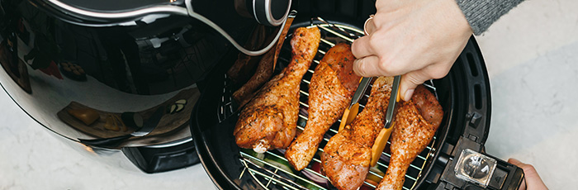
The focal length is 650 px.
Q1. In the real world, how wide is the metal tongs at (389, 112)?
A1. 4.4 cm

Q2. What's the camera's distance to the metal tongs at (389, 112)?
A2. 54.9 cm

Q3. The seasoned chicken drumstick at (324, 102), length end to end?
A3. 12.1 cm

